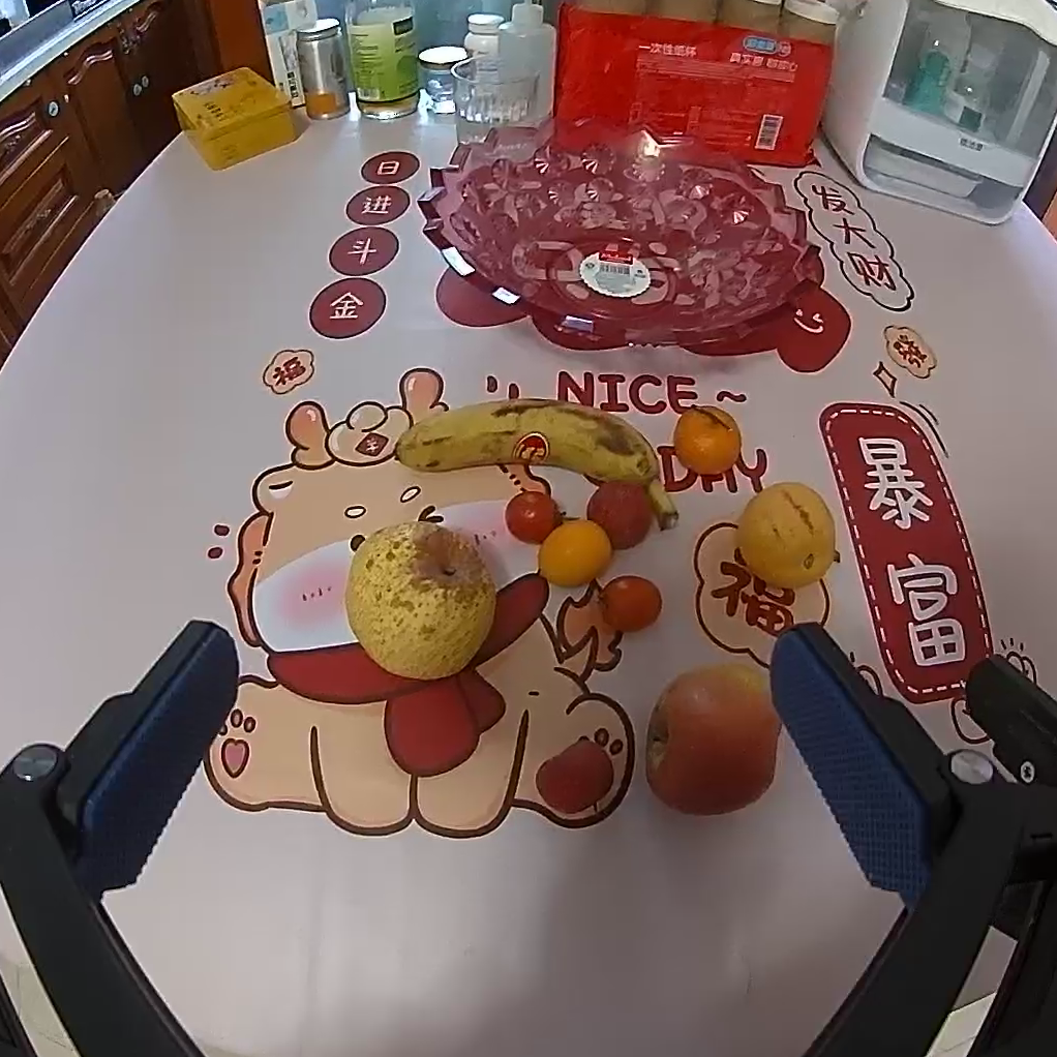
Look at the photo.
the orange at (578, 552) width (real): 3.6 cm.
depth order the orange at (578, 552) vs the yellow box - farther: The yellow box.
